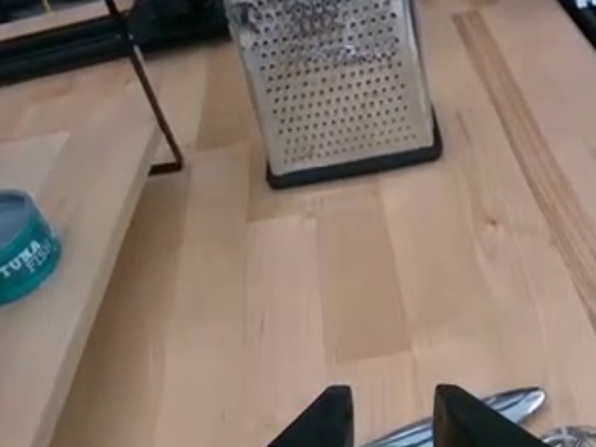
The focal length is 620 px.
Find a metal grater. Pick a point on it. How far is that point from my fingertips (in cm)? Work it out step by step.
Where the fingertips would meet: at (390, 410), depth ≈ 11.0 cm
Metal grater: at (328, 59), depth ≈ 38.1 cm
Forward = object depth − fingertip depth = 38.1 − 11.0 = 27.1 cm
Right of the fingertips ≈ -1.3 cm
Down from the fingertips ≈ -17.0 cm
Total distance = √(forward² + right² + down²) = √(27.1² + (-1.3)² + (-17.0)²) = 32.0 cm
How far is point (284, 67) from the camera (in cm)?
38.4
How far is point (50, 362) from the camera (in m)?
0.311
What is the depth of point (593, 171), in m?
0.393
